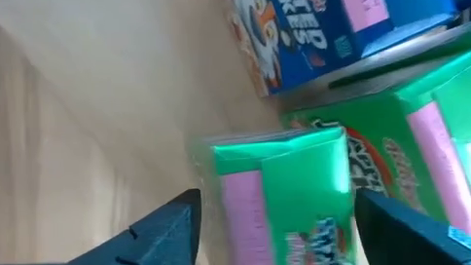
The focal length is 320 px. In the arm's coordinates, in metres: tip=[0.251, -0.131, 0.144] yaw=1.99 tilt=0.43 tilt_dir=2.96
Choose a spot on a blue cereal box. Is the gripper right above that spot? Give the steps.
Blue cereal box: pixel (315, 19)
Spot straight below the gripper: (283, 202)
Gap right in the image ≈ 0.017 m
Gap up in the image ≈ 0.069 m
Image right, in the arm's axes = (cos(yaw), sin(yaw)) = (cos(1.99), sin(1.99)) = (-0.407, 0.913)
Image up, in the arm's axes = (-sin(yaw), cos(yaw)) = (-0.913, -0.407)
Move = gap right * image right + gap up * image up = 0.017 * (-0.407, 0.913) + 0.069 * (-0.913, -0.407) = (-0.070, -0.013) m
Goal = tip + move = (0.251, -0.131) + (-0.070, -0.013) = (0.181, -0.144) m
Length of the move = sqrt((-0.070)^2 + (-0.013)^2) = 0.071 m
Lined up (within 0.02 m)? 0.071 >= 0.02, so no
